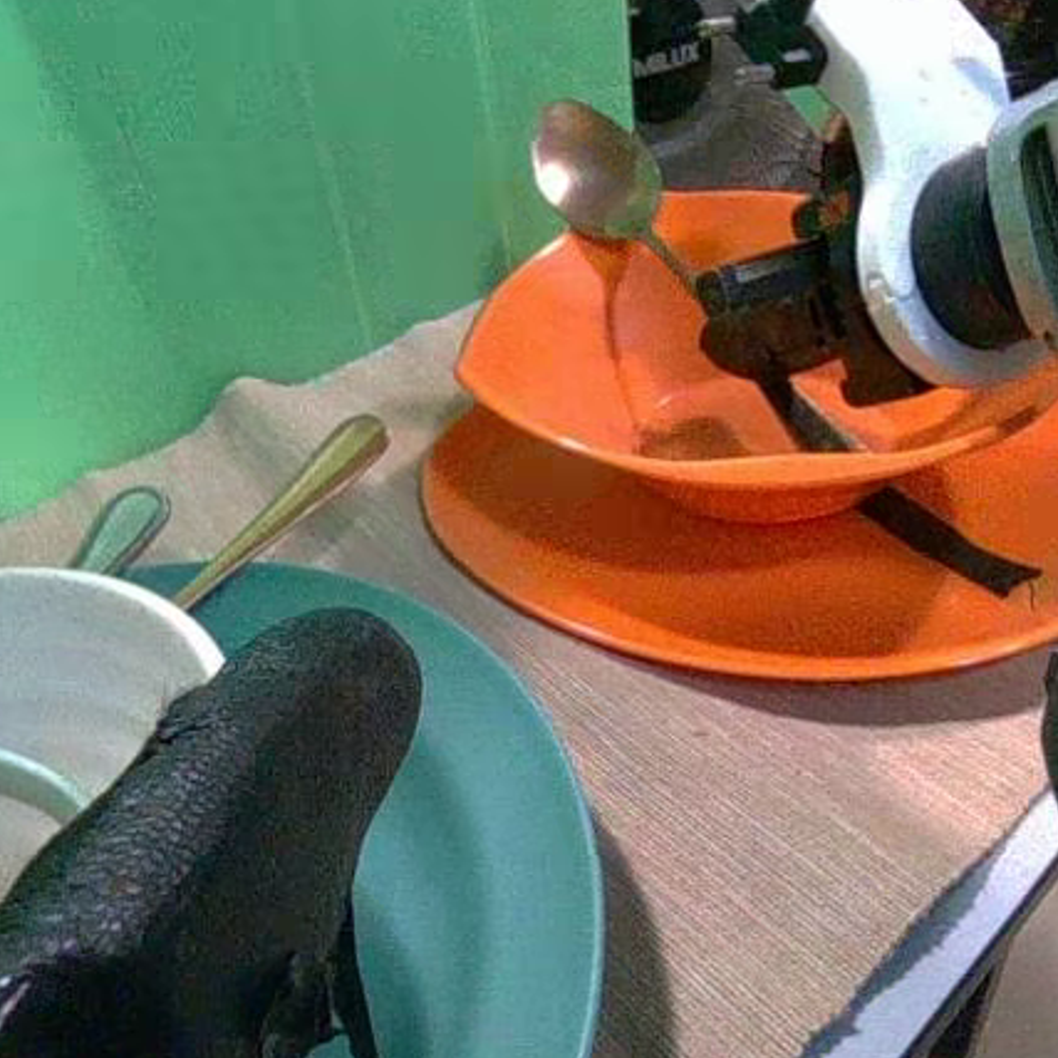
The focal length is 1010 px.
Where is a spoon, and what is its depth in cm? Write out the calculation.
Pixel: (595, 177)
Edge pixels: (598, 239), (646, 150)
Size in pixels = sqrt((646 - 598)**2 + (239 - 150)**2) = 101 px
True size ~ 3.6 cm
Depth = focal length * true size / size in pixels = 1010 * 3.6 / 101 = 36.0 cm
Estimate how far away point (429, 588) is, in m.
0.29
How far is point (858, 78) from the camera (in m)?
0.22
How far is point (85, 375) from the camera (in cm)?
33.3
